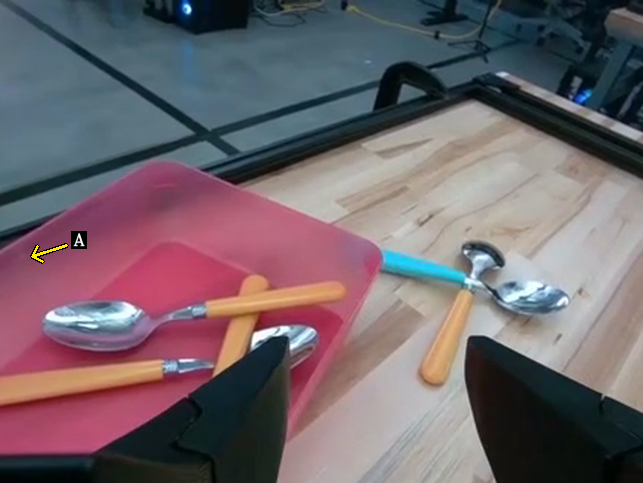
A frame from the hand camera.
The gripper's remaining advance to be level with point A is 6.8 inches.
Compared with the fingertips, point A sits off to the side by 7.4 inches left.
